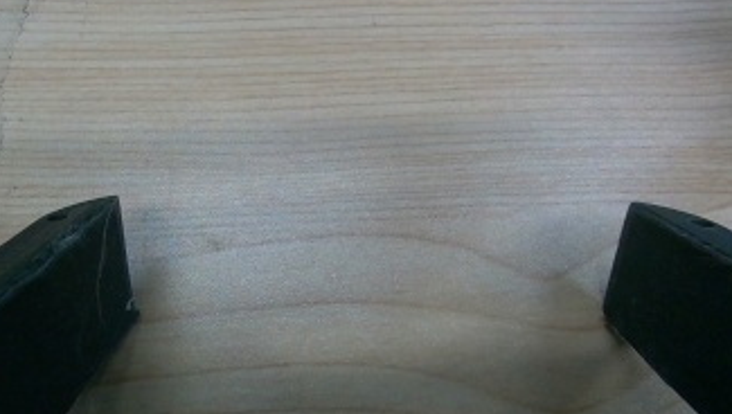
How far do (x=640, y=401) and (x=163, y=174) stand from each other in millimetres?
104

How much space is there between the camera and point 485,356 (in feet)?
0.308

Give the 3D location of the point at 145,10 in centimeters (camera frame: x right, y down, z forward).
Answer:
(-5.8, -5.2, 12.2)

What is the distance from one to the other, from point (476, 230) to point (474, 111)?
1.18 inches

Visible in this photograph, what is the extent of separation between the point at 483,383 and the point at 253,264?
0.049m

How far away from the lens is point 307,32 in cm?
12.3

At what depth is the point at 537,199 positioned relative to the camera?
108 mm

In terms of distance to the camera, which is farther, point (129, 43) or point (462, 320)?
point (129, 43)

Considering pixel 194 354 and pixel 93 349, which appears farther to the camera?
pixel 194 354

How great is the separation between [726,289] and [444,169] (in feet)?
0.182

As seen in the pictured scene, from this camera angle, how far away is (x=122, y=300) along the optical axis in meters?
0.082

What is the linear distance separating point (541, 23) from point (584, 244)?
6.0 centimetres

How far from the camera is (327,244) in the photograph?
0.100 meters

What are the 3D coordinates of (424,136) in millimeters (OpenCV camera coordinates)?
(13, -16, 113)

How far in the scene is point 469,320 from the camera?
0.096 meters

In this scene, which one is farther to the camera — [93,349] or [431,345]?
[431,345]

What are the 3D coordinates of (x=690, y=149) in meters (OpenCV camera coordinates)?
(0.073, -0.013, 0.116)

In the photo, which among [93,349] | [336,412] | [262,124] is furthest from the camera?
[262,124]

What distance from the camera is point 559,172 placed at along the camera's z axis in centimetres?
11.1

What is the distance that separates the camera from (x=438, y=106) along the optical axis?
0.116m

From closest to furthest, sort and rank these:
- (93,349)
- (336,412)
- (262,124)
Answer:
(93,349)
(336,412)
(262,124)

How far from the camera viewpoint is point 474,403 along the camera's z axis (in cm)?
9.0

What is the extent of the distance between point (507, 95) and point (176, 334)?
0.090m
